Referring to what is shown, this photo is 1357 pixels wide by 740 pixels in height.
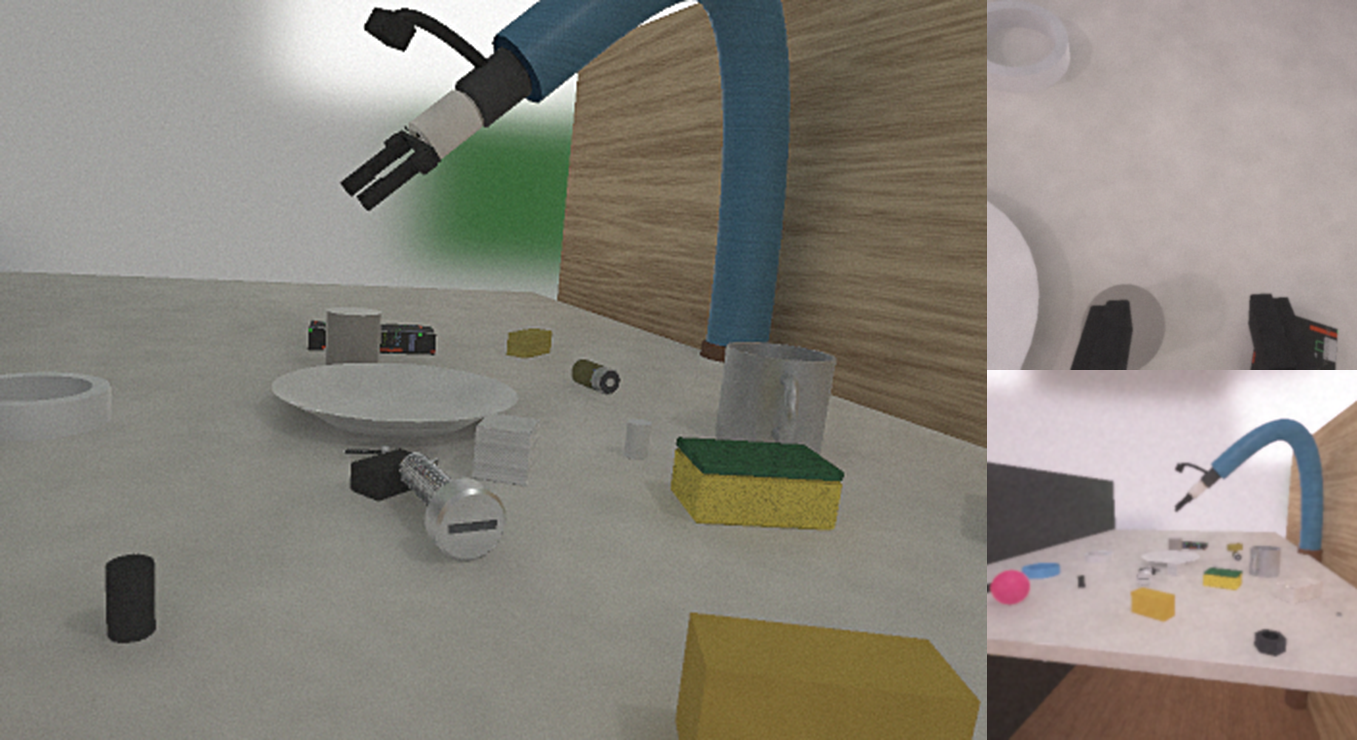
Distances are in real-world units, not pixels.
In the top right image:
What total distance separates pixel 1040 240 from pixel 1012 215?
0.108 feet

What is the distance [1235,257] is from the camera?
0.326m

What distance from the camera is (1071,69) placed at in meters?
0.380

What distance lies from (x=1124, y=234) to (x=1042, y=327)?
0.312 ft

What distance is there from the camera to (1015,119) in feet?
1.129

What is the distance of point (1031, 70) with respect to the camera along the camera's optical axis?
13.45 inches

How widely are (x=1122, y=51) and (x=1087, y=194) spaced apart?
0.583 ft

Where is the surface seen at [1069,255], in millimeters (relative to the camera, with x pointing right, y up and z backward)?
(-85, -59, -301)

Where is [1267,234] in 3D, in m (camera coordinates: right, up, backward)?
(0.095, -0.048, -0.342)

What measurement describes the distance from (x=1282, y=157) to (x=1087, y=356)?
0.321m

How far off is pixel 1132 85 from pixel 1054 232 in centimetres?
17.7

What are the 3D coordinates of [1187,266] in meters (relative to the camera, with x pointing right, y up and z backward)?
(0.014, -0.073, -0.315)

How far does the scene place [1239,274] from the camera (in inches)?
12.60

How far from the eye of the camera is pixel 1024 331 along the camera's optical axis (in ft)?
0.833

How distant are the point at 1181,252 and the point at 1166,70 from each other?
210 mm

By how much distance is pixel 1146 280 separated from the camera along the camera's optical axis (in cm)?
30.3

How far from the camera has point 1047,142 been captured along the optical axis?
0.340 meters

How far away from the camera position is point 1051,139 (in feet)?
1.124
